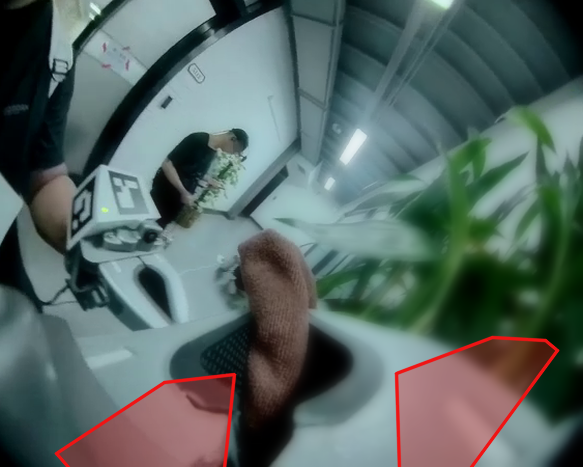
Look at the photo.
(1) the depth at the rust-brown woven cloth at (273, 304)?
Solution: 0.07 meters
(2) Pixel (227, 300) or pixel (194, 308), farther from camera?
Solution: pixel (227, 300)
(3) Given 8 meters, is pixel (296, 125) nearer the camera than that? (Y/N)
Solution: Y
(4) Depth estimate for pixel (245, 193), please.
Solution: 4.42 meters
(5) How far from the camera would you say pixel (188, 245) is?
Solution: 2.24 meters
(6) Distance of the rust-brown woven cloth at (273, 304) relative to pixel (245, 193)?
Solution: 4.72 meters
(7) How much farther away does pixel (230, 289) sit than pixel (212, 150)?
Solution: 1.09 meters
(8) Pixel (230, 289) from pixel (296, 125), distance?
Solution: 4.04 meters
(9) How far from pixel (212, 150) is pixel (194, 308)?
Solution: 1.68 meters
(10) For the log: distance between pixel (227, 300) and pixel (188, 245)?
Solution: 1.10 meters
